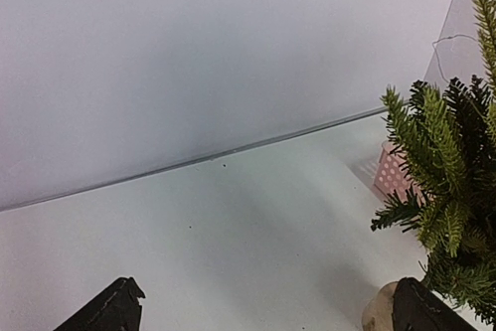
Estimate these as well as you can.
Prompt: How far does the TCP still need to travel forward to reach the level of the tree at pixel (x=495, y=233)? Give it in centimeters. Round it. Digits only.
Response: 6

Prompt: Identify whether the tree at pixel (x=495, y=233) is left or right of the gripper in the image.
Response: right

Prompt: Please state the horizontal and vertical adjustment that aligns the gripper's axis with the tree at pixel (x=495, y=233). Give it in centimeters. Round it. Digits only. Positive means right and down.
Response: 14, 4

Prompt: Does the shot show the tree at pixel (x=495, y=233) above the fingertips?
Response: yes

